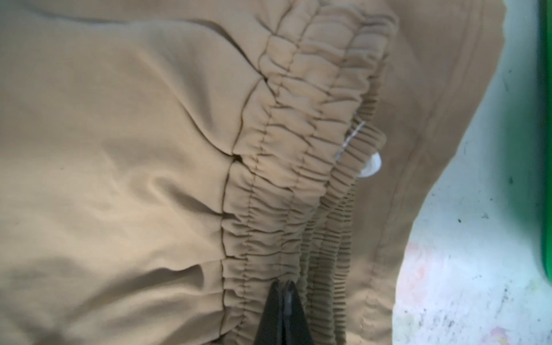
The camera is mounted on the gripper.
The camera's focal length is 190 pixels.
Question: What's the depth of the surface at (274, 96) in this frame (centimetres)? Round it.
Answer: 10cm

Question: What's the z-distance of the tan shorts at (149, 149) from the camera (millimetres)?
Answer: 102mm

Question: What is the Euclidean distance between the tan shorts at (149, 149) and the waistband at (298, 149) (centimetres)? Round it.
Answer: 8cm

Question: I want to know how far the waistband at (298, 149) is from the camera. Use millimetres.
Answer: 99mm

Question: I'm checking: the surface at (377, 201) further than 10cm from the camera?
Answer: Yes

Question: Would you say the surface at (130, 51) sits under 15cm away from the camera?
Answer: Yes

